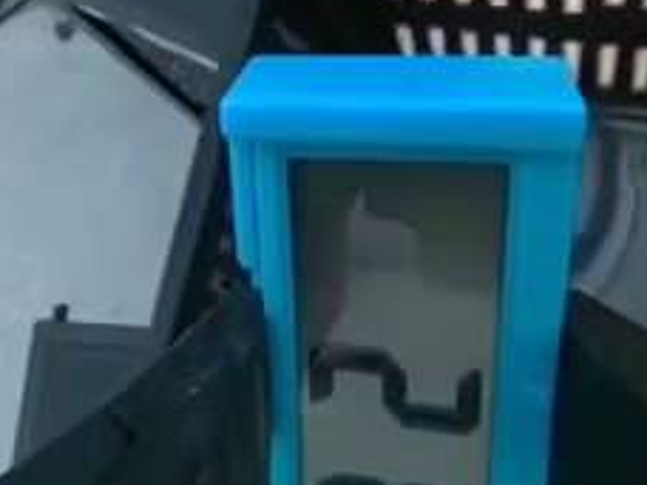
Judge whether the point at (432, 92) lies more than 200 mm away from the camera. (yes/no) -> no
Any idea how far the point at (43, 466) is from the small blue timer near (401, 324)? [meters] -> 0.041 m
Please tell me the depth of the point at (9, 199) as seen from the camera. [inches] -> 47.3 in
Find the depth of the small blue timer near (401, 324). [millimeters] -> 95 mm
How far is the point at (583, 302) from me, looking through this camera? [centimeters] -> 10.2 cm
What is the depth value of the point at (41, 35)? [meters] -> 1.244 m
